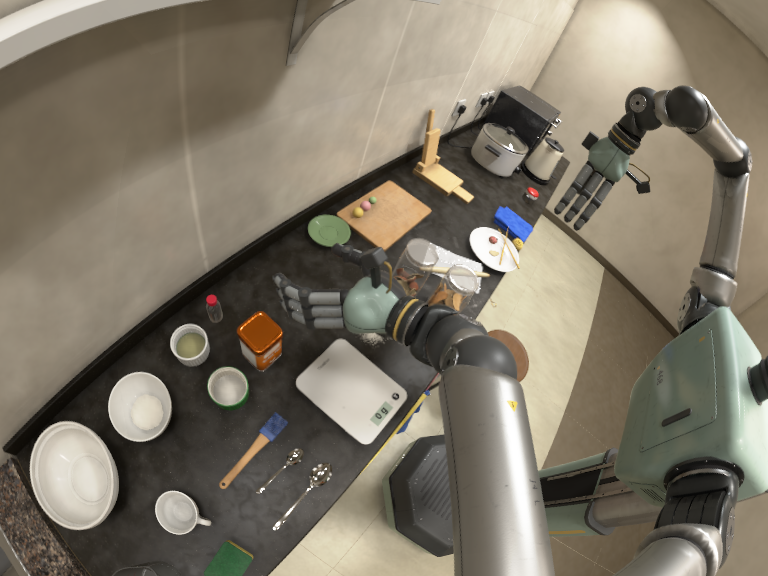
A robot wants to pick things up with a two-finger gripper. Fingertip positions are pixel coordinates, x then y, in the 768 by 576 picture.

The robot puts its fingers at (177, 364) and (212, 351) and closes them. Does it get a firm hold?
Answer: Yes

